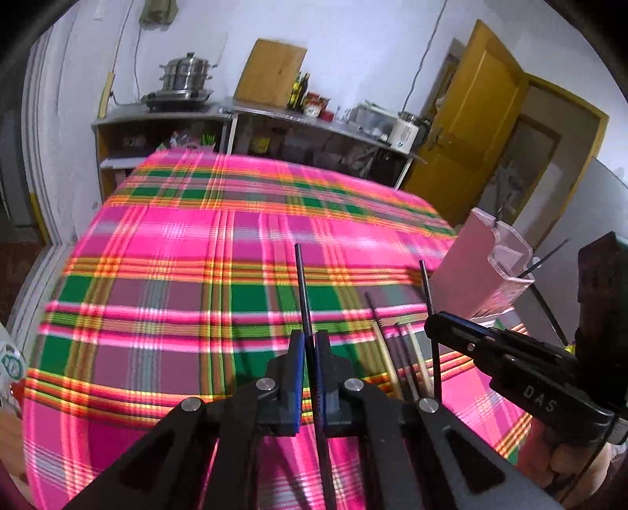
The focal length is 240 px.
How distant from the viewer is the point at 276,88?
109.8 cm

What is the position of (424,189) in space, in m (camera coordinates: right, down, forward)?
(0.810, -0.608, 1.518)

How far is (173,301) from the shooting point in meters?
0.197

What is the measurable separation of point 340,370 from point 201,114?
1140 mm

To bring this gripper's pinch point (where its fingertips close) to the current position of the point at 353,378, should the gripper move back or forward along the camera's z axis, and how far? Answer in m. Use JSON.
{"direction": "back", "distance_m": 0.048}

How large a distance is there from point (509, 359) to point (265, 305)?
20.5 centimetres

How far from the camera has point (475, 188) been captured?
162.9 centimetres

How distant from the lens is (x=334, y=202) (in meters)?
0.429

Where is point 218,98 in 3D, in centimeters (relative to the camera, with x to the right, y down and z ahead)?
(-56.4, -106.9, 109.7)

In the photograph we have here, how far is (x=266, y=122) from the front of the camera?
1204 mm

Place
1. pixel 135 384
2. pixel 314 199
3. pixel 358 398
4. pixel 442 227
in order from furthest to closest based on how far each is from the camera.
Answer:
pixel 442 227
pixel 314 199
pixel 135 384
pixel 358 398

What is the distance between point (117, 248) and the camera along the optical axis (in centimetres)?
21.0

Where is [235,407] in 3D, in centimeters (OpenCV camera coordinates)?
(-2.4, 4.3, 6.7)

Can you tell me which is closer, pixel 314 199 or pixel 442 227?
pixel 314 199

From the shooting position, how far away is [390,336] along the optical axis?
0.248 m

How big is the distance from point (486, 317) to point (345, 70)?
1606mm

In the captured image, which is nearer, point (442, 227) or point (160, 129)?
point (442, 227)

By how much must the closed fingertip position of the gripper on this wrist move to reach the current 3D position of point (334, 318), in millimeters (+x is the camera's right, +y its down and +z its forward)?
(24, 10, 113)

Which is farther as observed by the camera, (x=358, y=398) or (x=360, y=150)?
(x=360, y=150)

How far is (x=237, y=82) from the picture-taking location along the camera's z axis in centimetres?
106.5

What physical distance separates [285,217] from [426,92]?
72.20 inches

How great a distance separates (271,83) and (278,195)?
1.219 meters

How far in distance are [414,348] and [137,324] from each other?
0.916ft

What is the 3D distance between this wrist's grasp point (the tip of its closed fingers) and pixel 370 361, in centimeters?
11.7

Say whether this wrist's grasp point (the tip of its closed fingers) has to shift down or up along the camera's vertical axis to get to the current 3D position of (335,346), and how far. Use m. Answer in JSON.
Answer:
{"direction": "down", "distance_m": 0.034}

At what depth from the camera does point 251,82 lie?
105.5 cm

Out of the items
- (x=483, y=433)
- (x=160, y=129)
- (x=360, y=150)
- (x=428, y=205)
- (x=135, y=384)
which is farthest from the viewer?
(x=360, y=150)
